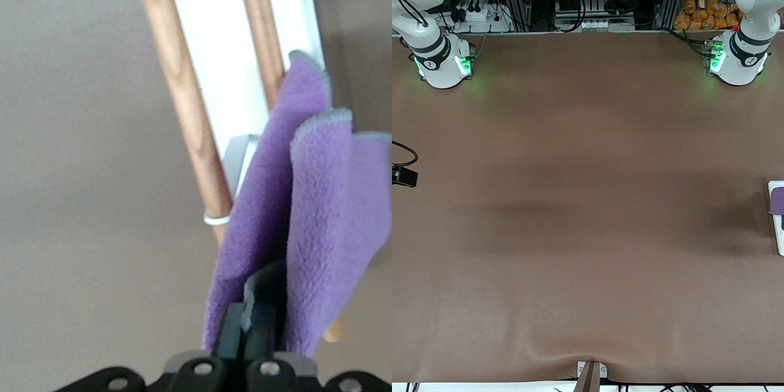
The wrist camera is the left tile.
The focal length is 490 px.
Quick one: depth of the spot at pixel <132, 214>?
Its depth is about 16.9 inches.
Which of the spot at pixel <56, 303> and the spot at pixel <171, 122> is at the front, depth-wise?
Pretty sure it's the spot at pixel <171, 122>.
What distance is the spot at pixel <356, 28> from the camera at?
12.7 inches or so.
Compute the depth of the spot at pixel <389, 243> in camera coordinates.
It's about 15.4 inches away.
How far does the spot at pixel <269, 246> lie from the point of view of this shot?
It's 7.5 inches away.
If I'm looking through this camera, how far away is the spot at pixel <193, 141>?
It's about 9.7 inches away.
